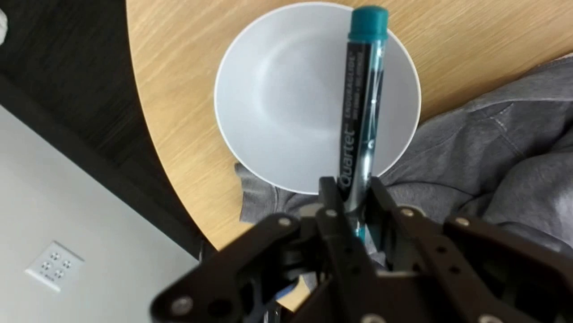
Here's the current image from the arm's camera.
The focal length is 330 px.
| pixel (35, 130) camera range | 118.9 cm |
| camera depth of the marker located at (361, 98) | 13.1 cm |
| the bowl located at (286, 102) depth | 32.8 cm |
| measured depth of pixel (198, 236) | 148.0 cm |
| pixel (268, 161) camera depth | 32.4 cm |
| closest to lens, pixel (75, 262) or pixel (463, 293) | pixel (463, 293) |
